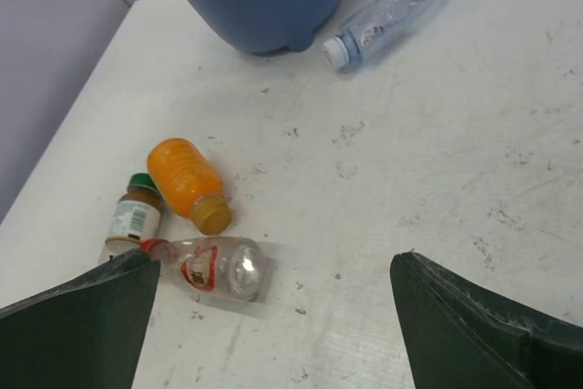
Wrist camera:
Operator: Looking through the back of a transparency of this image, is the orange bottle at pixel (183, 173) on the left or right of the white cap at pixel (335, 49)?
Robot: Right.
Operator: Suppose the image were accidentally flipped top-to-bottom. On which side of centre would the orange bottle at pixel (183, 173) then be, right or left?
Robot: Left.
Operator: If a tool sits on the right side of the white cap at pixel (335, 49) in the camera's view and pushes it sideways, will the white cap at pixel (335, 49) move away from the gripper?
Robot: No.
